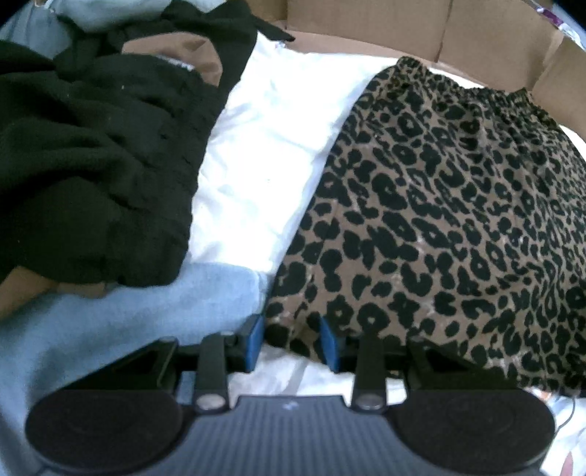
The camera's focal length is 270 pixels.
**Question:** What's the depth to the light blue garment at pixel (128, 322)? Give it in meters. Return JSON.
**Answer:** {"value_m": 0.11}

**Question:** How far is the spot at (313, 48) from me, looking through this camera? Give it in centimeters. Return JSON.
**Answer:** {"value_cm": 33}

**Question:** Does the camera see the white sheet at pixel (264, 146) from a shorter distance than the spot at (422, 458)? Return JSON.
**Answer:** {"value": false}

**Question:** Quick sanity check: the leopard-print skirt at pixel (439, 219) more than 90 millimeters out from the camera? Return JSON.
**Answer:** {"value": true}

